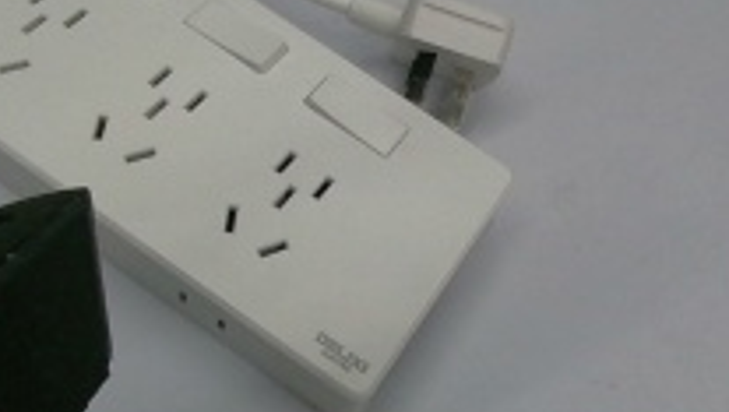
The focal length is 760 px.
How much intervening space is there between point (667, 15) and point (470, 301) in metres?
0.161

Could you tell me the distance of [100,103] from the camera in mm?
215

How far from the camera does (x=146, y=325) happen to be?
21.2cm

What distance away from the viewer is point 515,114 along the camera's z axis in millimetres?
270

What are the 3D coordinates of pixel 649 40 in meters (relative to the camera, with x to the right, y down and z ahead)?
(0.115, -0.066, 0.299)

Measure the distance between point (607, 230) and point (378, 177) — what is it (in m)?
0.087

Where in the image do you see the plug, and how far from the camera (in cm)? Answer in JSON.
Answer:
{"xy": [456, 47], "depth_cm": 24.0}

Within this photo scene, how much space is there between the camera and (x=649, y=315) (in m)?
0.241

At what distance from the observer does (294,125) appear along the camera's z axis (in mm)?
223

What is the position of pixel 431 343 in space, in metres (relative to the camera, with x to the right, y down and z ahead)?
(0.020, 0.040, 0.223)

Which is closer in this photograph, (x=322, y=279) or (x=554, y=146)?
(x=322, y=279)

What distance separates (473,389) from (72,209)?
0.511ft

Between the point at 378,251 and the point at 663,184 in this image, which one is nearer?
the point at 378,251

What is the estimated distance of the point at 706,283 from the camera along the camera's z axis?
249mm

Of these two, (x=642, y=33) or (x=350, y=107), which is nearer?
(x=350, y=107)

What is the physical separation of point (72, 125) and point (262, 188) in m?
0.054

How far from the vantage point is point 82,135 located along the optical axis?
0.210 meters

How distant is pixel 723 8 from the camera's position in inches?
12.38
